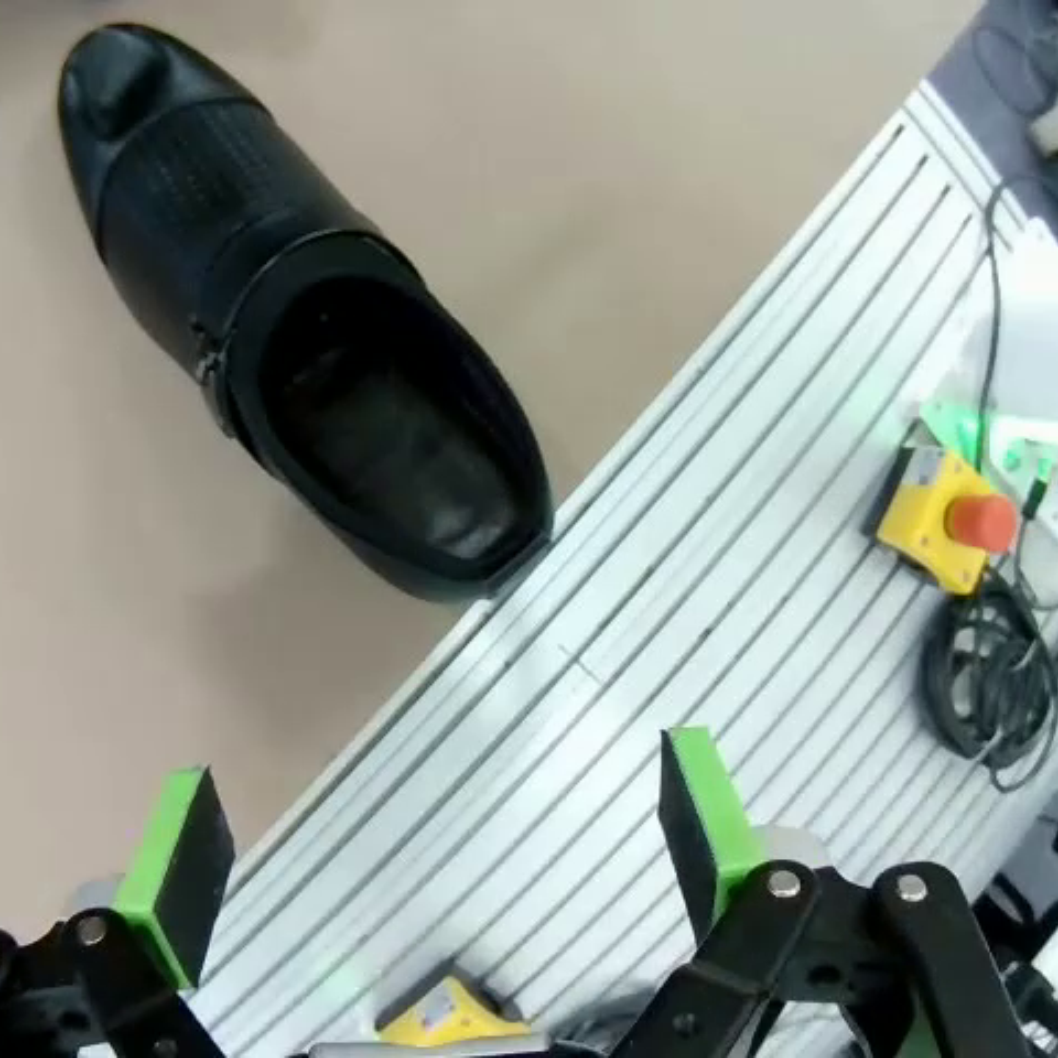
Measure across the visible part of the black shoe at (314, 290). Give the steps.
True span ~ 7.4 cm
Edge pixels: (205, 393), (377, 232)
Apparent span = sqrt((377 - 205)**2 + (393 - 232)**2) = 236 px
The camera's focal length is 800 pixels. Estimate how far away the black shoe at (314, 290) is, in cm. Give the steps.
Depth = focal length * true span / apparent span = 800 * 7.4 / 236 = 25.1 cm
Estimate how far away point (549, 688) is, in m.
0.494
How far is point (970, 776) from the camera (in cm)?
55.8
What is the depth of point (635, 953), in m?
0.534
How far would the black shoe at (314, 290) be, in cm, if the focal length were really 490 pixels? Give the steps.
Depth = focal length * true span / apparent span = 490 * 7.4 / 236 = 15.4 cm
